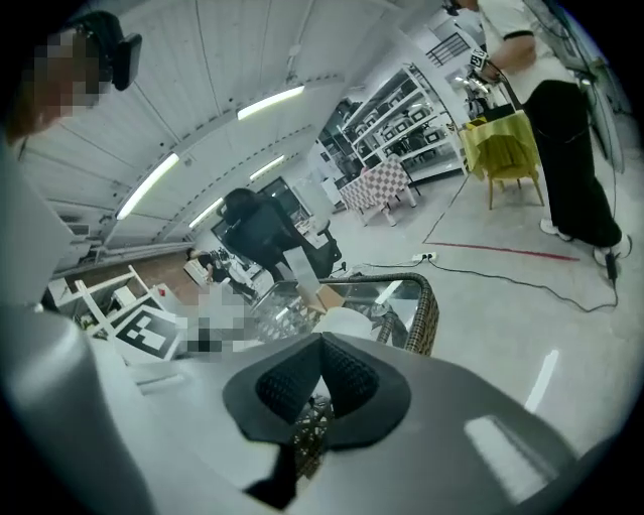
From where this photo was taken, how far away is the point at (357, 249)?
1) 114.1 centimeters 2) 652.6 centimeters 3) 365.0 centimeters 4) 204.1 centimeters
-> 4
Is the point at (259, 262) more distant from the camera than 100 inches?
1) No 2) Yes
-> 1
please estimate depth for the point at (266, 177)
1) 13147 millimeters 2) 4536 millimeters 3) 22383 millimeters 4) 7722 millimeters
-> 2
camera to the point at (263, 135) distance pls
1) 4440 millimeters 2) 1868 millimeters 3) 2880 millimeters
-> 3
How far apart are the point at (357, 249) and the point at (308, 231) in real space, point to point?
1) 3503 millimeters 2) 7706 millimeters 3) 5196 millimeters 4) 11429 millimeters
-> 1
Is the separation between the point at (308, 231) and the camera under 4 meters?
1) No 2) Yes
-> 1
